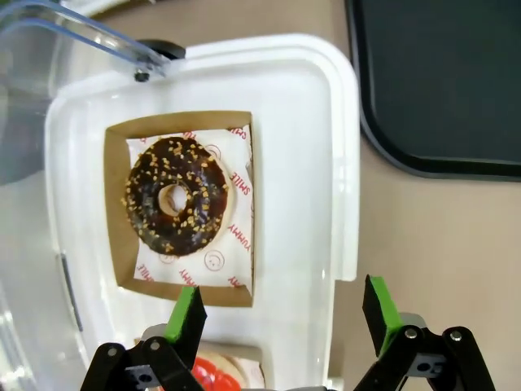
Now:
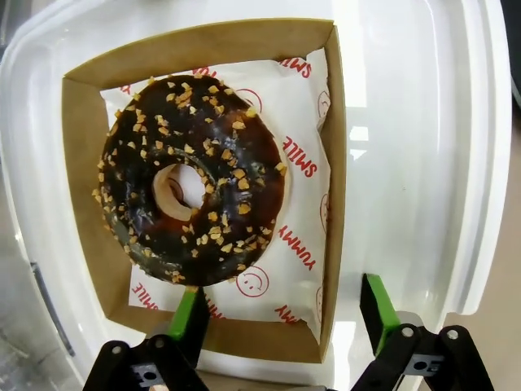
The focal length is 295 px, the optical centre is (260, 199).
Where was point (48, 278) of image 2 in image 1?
[71, 266]
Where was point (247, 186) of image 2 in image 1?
[207, 195]
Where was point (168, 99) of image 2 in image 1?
[169, 150]
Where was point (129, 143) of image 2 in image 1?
[147, 172]
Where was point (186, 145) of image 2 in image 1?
[178, 174]
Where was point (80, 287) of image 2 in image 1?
[96, 274]
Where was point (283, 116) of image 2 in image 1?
[231, 160]
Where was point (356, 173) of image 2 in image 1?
[274, 192]
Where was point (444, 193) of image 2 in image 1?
[328, 203]
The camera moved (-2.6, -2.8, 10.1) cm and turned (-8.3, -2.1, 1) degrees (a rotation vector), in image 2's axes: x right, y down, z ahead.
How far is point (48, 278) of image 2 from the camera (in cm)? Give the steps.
In image 1: (71, 266)
Lens distortion: too large to triangulate
Estimated depth ≈ 19.3 cm
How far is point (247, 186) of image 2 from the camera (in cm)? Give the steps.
In image 1: (207, 195)
Lens distortion: small
With the camera's turn undone = (207, 195) rotated by (8.3, 2.1, -1) degrees = (217, 153)
Disparity in y = 153 - 186 = -33 px
Pixels from centre = 153 - 199 = -46 px
Depth = (focal length · move down - pixels from centre · move ahead) / disparity = (295 · (-2.8) - (-46) · 10.1) / (-33) = (-826 - (-464.6)) / (-33) = -361.4 / (-33) = 11.0 cm
